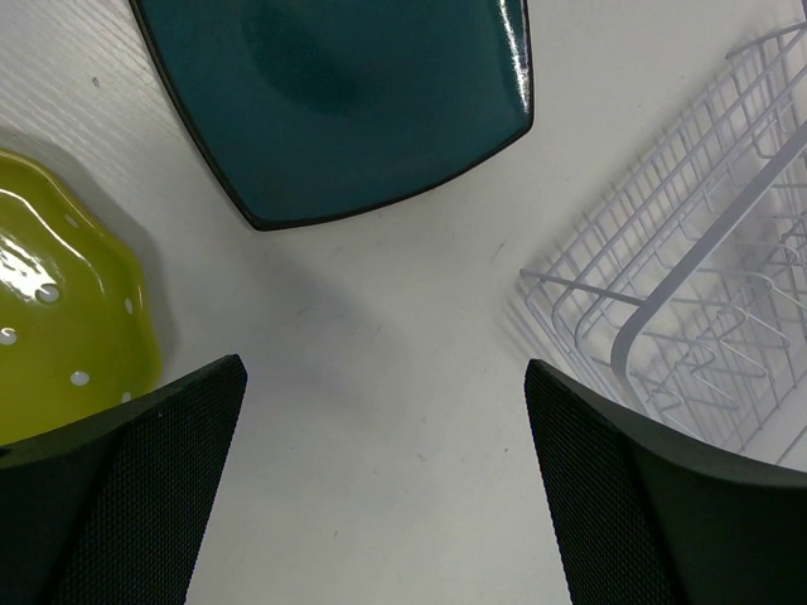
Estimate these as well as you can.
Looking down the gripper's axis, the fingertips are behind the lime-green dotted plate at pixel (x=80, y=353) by 42 mm.
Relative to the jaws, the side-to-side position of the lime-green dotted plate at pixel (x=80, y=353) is 142 mm to the left.
